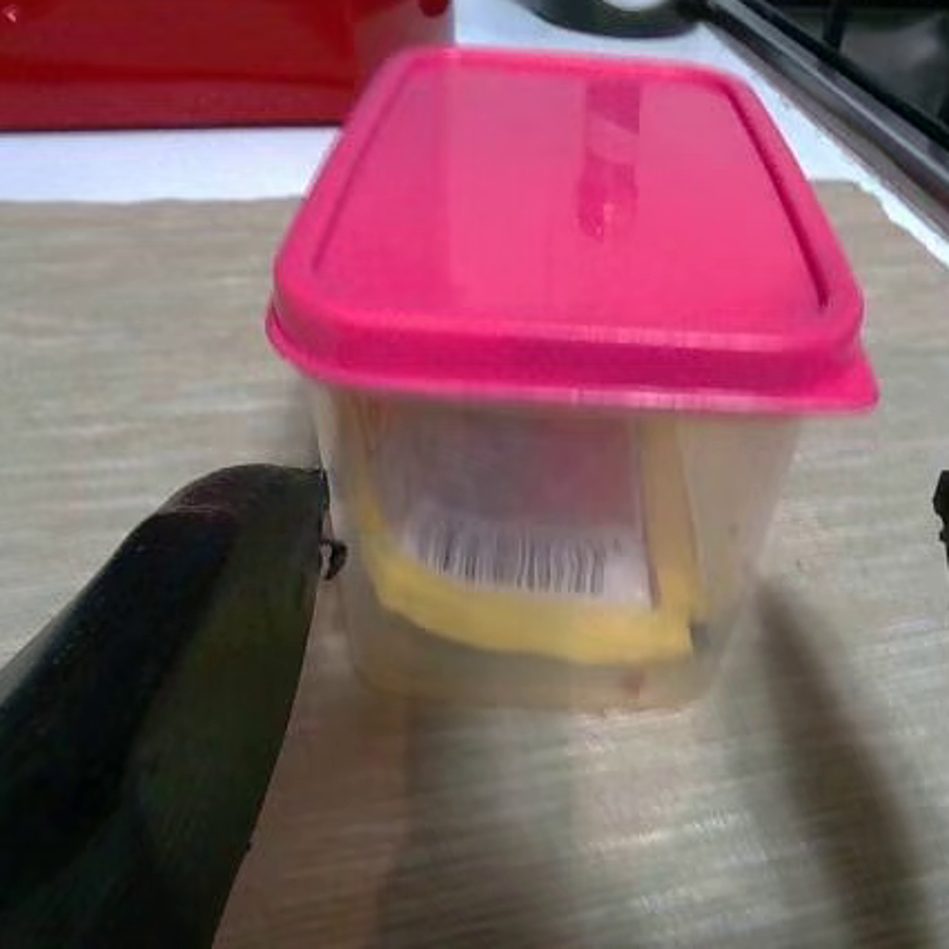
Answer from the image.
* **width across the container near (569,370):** 2.3 inches
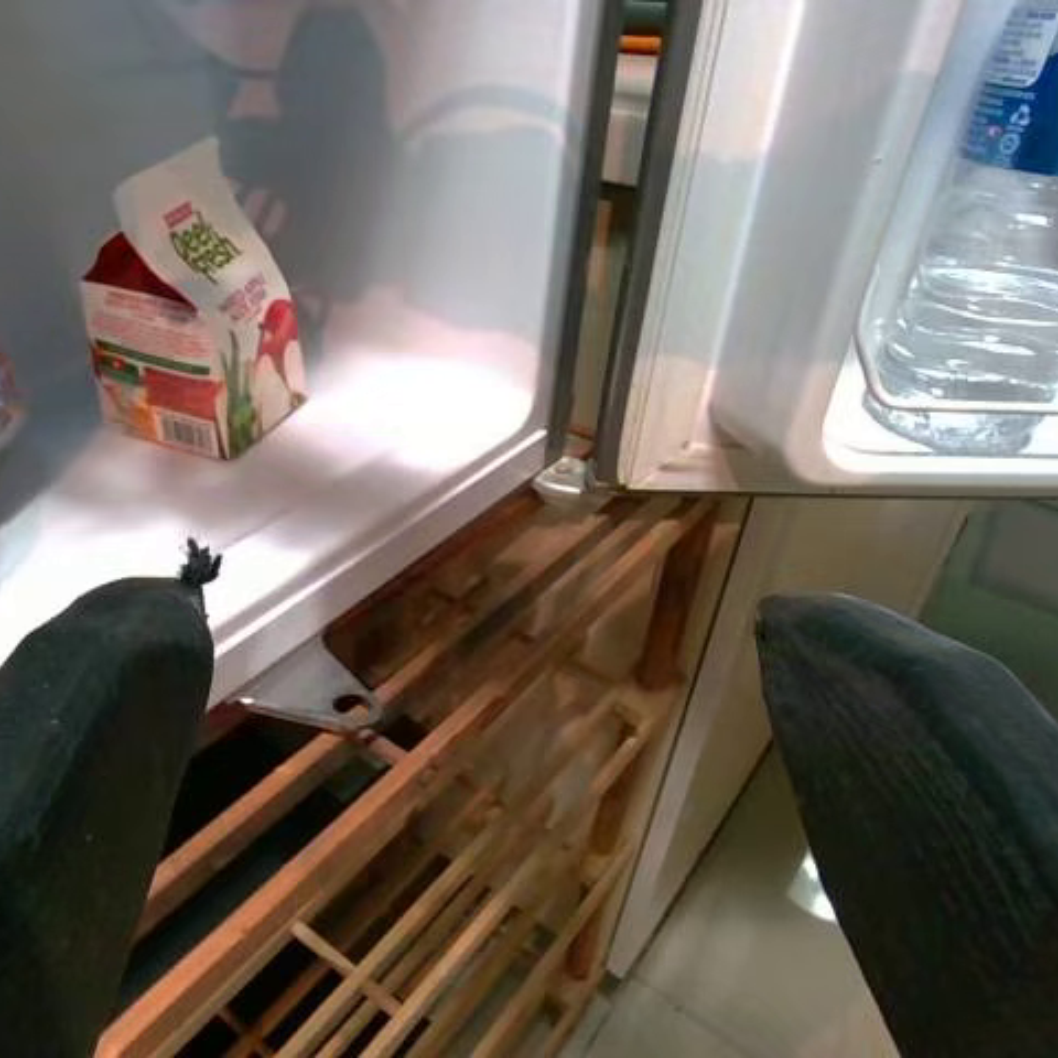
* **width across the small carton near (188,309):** 3.4 inches
